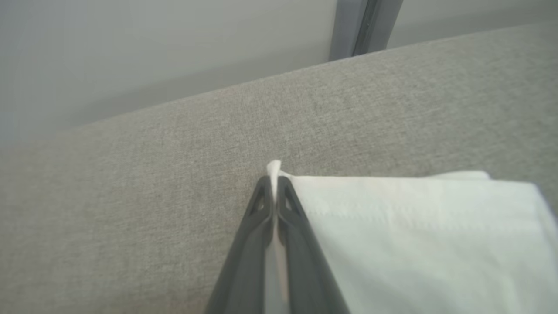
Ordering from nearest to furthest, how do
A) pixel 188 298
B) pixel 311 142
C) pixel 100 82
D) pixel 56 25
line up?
pixel 188 298, pixel 311 142, pixel 56 25, pixel 100 82

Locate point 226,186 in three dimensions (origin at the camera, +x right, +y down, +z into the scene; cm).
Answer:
(-2.3, 0.9, 9.2)

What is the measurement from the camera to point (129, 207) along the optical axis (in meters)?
0.093

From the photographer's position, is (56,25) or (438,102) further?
(56,25)

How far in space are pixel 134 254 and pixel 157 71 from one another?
35.1 centimetres

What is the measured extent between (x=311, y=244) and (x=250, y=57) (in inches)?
14.22

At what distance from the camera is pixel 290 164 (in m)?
0.096

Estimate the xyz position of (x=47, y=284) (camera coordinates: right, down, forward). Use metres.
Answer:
(-0.097, 0.050, 0.081)

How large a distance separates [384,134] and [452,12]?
46.6 centimetres

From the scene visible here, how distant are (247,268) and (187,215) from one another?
0.042 m

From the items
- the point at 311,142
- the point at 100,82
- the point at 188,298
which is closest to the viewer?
the point at 188,298

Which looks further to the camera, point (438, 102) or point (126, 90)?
point (126, 90)

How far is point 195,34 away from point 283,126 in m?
0.296

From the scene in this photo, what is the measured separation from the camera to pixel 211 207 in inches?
3.50

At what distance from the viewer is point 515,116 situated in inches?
3.65

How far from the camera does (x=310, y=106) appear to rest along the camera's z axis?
0.362 ft

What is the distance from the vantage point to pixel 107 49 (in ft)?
0.962

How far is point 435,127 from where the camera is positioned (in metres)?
0.096

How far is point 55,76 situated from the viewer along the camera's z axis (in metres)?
0.302

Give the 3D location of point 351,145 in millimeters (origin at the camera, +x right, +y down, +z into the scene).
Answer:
(32, -9, 96)

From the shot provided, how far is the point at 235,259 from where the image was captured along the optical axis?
0.205 ft

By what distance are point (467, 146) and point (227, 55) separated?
352mm

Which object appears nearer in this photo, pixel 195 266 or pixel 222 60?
pixel 195 266
